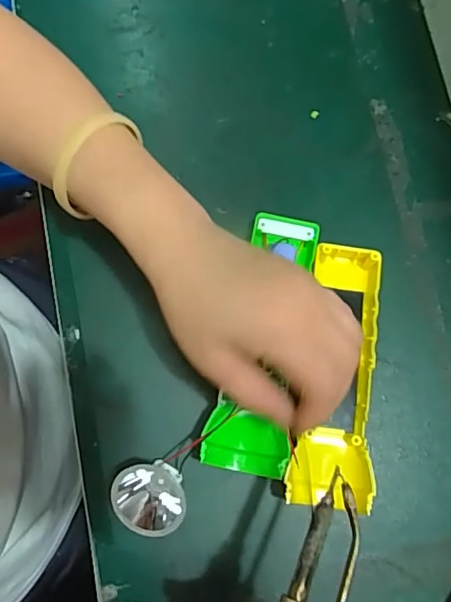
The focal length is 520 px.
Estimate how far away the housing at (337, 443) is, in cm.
33.0
